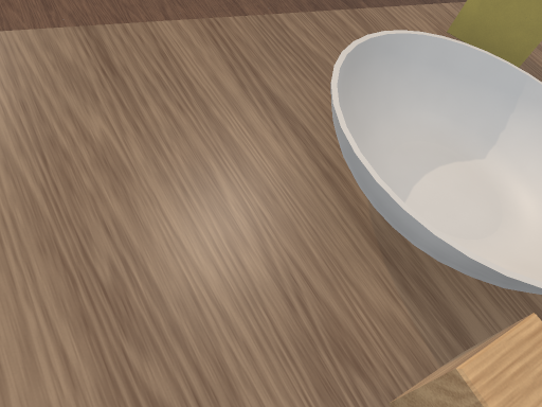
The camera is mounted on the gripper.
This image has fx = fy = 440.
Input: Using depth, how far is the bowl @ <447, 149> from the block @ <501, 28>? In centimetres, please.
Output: roughly 16.2 cm
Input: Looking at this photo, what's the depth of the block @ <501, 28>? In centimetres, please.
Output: It's about 35.6 cm away.
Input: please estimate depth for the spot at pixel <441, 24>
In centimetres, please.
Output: I'd estimate 38.6 cm.
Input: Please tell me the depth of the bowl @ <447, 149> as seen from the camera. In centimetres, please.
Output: It's about 26.8 cm away.
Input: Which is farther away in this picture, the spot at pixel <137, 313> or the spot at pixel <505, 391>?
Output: The spot at pixel <137, 313> is more distant.
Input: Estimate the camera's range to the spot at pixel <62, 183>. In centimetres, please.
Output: Its depth is about 18.4 cm.
